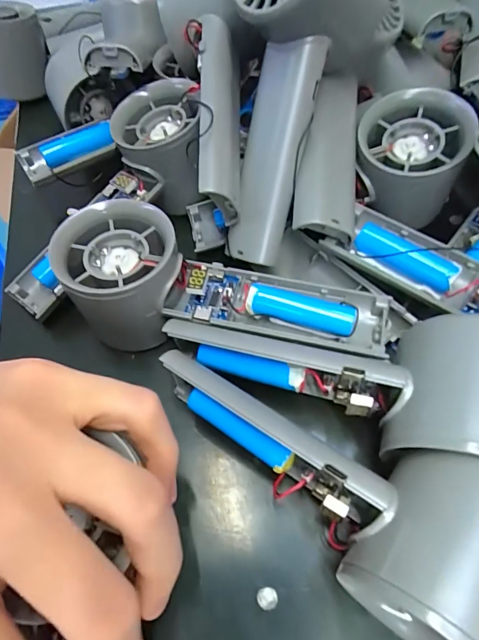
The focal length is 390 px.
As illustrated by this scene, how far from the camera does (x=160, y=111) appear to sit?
244 millimetres

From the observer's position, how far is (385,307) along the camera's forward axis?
0.626ft

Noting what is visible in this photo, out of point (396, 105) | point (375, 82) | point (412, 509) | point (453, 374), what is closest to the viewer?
point (412, 509)

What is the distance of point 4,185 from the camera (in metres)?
0.886

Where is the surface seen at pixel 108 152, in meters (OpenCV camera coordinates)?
(-0.083, -0.105, 0.253)

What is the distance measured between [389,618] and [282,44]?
25.0cm

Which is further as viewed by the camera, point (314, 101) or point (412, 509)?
point (314, 101)

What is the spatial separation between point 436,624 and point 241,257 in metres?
0.172

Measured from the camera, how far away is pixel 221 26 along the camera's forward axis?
21.5 cm

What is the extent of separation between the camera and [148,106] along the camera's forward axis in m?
0.245

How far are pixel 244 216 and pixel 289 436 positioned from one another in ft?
0.396

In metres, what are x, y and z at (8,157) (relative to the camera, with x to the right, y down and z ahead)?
(-0.486, -0.337, 0.831)

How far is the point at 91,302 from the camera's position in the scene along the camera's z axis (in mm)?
171

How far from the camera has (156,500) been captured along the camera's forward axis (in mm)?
104

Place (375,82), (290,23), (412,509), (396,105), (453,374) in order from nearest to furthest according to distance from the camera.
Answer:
1. (412,509)
2. (453,374)
3. (290,23)
4. (396,105)
5. (375,82)

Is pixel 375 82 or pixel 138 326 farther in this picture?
pixel 375 82

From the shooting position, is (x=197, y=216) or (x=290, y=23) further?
(x=197, y=216)

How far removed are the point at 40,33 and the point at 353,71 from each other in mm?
266

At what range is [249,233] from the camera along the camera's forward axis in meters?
0.216

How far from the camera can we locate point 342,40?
7.78 inches

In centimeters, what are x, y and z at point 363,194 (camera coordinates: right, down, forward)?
(6.9, -6.9, 22.8)

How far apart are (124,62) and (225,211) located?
0.107m
